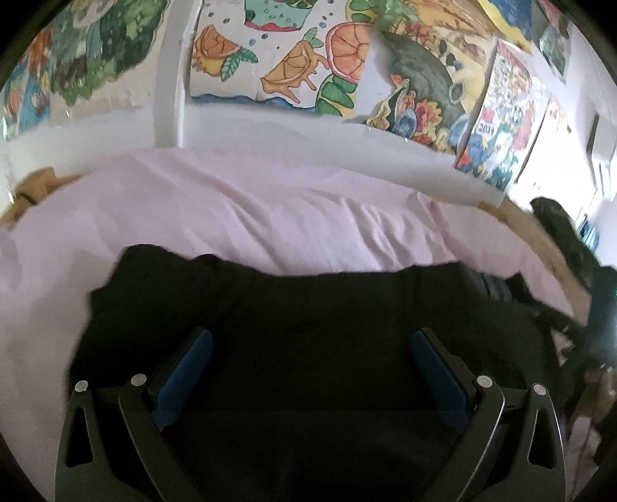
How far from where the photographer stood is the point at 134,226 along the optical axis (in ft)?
0.512

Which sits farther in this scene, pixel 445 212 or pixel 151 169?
pixel 445 212

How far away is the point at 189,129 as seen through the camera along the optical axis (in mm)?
301

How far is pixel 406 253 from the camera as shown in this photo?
0.289 metres

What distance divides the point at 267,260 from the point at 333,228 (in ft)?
0.288

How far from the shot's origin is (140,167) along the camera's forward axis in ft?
0.663

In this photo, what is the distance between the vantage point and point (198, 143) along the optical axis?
322 millimetres

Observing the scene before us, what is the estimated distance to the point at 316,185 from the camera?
296 mm

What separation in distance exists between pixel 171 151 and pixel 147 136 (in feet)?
0.380

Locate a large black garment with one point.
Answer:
(309, 305)

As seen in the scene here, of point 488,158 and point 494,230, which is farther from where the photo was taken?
point 488,158

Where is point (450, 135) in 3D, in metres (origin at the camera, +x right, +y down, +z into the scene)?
(0.296, -0.263, 0.381)

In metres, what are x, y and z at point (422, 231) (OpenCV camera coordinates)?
(0.174, -0.044, 0.332)

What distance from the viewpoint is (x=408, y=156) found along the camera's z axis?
0.411 meters

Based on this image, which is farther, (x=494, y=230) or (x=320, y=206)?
(x=494, y=230)

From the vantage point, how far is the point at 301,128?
1.122 feet

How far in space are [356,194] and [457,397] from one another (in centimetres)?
29.2

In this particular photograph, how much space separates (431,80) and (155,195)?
466 mm

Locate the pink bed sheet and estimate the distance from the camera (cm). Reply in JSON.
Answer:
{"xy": [270, 209], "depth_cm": 22.6}
